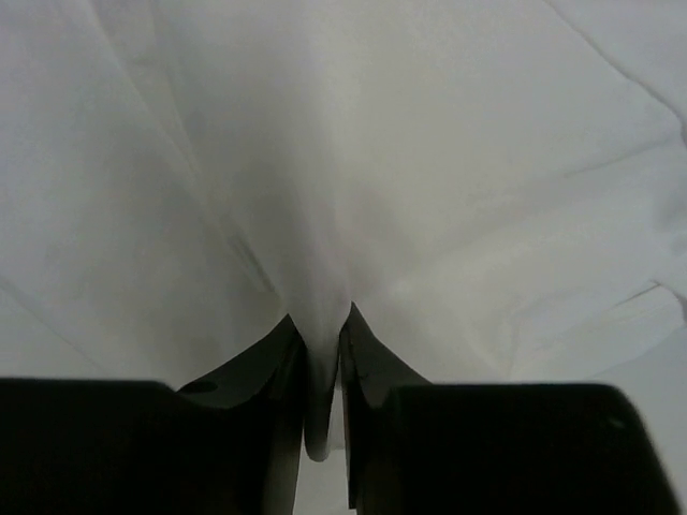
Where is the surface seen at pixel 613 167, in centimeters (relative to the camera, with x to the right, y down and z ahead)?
(10.8, -3.8, 16.7)

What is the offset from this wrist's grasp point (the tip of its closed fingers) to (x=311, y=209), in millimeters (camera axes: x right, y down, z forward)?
(-6, -37, 10)

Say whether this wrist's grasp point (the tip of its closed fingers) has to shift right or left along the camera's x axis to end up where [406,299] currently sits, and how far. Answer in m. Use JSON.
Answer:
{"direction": "right", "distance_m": 0.033}

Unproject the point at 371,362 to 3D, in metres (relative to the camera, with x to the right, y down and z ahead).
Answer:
(0.006, 0.021, 0.090)

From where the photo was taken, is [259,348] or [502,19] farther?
[502,19]

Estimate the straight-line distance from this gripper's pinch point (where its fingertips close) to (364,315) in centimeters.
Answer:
3.3

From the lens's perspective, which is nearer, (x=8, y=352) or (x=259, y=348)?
(x=259, y=348)

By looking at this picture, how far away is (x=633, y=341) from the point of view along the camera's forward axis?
197 mm

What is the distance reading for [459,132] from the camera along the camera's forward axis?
15.6 centimetres

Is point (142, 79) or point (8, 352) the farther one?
point (8, 352)

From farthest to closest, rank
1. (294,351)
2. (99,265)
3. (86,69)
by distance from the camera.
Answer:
1. (99,265)
2. (86,69)
3. (294,351)

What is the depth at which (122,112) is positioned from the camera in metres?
0.143

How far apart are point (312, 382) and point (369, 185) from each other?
0.078m

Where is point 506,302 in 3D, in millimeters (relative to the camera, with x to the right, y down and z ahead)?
(71, 17, 183)

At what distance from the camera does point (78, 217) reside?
15.4cm

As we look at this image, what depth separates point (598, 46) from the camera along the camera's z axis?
0.150 metres

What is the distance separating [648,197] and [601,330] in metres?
0.062

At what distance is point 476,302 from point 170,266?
12.7 centimetres

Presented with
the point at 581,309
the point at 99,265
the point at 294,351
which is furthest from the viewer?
the point at 581,309

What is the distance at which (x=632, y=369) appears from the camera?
0.203 meters

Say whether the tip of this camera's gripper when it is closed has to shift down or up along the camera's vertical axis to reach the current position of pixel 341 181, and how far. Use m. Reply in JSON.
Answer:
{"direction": "up", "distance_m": 0.047}

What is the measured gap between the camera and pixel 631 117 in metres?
0.160

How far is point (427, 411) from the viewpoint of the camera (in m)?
0.033

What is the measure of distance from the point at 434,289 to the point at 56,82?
157 millimetres

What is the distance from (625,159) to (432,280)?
90 mm

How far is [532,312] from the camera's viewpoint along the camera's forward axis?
0.606 ft

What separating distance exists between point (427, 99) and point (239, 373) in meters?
0.118
